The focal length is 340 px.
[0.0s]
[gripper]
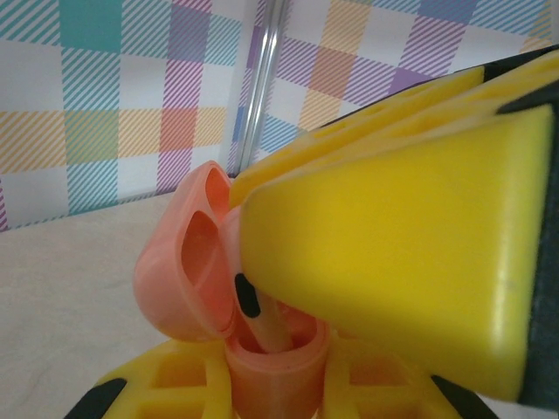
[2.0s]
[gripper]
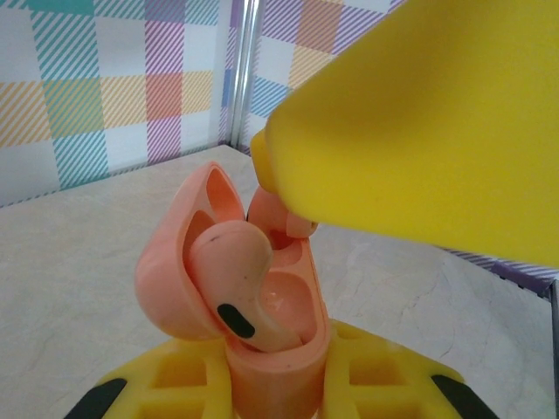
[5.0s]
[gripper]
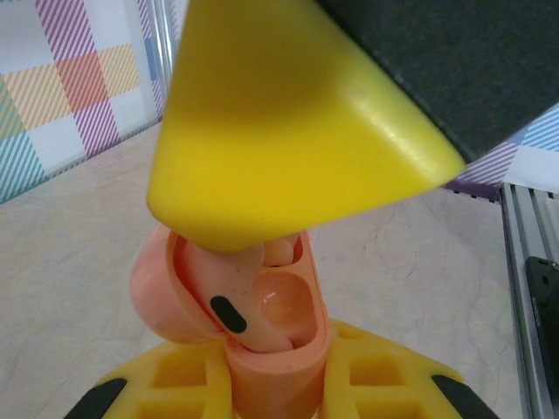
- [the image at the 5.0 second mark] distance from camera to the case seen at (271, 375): 6 cm.
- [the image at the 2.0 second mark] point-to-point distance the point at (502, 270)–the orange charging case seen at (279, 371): 72 cm.
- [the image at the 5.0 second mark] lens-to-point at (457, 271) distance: 44 cm.
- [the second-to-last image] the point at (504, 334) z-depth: 46 cm.
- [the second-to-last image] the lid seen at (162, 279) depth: 5 cm.
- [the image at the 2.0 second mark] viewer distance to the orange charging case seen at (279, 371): 6 cm.
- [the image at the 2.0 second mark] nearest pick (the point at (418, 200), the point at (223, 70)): The point at (418, 200).
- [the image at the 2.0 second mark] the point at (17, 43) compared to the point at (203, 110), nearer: The point at (17, 43).
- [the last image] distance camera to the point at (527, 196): 59 cm.
